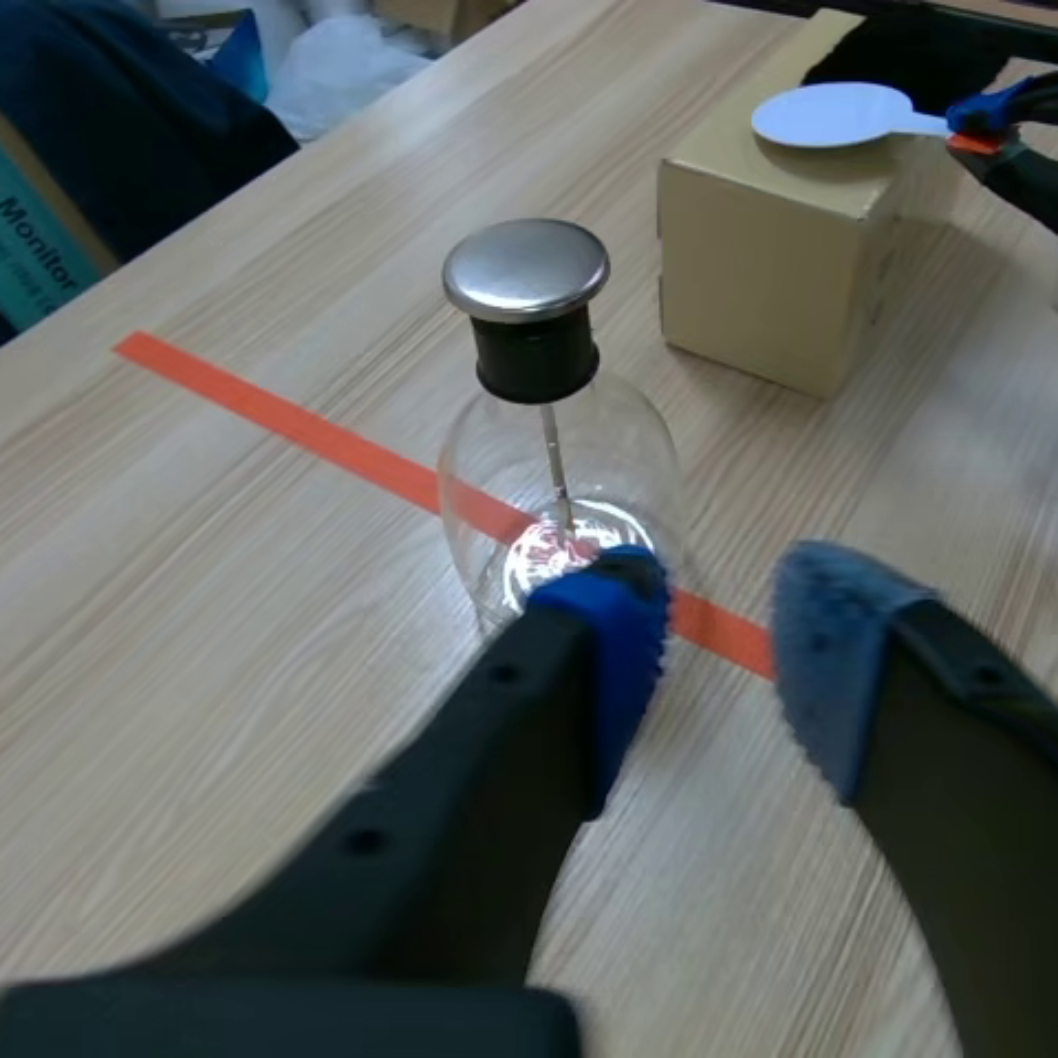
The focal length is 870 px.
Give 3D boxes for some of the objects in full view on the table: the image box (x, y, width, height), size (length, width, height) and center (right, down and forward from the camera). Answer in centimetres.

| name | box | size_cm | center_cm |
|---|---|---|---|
| clear glass jar | [439, 220, 246, 413] | [8.5, 5.4, 15.4] | [0.8, -2.2, 31.1] |

